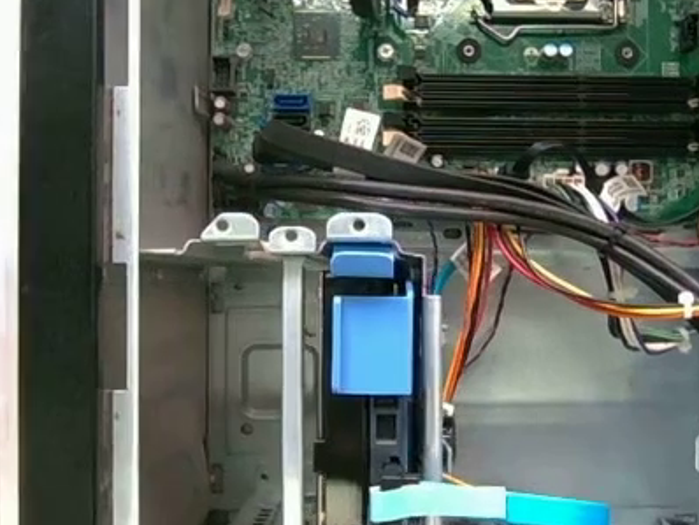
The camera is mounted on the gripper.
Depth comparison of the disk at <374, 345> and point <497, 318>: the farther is point <497, 318>.
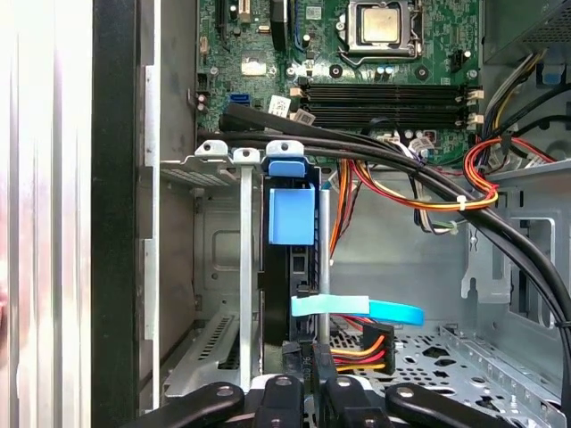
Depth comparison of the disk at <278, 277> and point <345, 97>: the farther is point <345, 97>.
